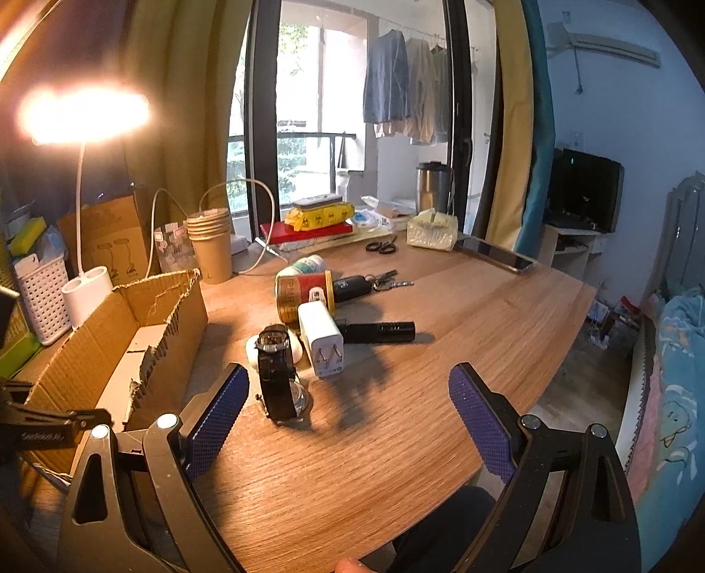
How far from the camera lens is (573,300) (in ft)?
1.080

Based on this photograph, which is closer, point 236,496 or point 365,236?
point 236,496

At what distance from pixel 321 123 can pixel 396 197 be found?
3.337 feet

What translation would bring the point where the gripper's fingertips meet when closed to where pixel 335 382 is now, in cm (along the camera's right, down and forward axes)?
(-1.3, 4.7, 10.2)

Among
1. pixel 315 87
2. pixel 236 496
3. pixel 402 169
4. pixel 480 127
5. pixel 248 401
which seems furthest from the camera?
pixel 402 169

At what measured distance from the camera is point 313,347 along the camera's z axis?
0.218 metres

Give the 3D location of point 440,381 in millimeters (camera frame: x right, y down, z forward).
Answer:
(83, 84, 225)

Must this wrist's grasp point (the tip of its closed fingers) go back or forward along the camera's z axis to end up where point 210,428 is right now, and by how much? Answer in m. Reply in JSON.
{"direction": "back", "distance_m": 0.056}

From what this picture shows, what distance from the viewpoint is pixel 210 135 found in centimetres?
43.3

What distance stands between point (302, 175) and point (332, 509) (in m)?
2.565

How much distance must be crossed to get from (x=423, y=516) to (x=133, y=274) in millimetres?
495

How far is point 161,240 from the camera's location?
34.0 centimetres

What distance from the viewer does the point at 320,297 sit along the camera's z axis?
286mm

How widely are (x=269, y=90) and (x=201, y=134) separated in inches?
8.95

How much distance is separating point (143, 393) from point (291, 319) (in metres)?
0.181

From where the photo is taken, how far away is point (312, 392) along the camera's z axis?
22.0cm

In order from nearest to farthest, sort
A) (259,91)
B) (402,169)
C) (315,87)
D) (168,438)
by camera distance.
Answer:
(168,438) → (259,91) → (315,87) → (402,169)

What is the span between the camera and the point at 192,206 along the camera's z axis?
0.477 meters

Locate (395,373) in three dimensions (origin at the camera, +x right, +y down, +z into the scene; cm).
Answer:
(4.3, 7.8, 23.8)

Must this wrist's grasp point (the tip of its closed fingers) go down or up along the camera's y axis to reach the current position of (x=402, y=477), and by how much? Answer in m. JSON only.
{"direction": "down", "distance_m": 0.090}

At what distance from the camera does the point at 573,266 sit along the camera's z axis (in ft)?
3.650

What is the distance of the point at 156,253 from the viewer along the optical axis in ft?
1.214

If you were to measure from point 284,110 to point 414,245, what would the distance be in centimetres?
218.2

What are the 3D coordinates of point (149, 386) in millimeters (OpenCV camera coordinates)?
(-136, 67, 140)

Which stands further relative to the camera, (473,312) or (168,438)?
(473,312)

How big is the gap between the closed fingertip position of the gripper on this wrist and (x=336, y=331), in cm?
9.5

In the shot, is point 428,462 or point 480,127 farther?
point 480,127
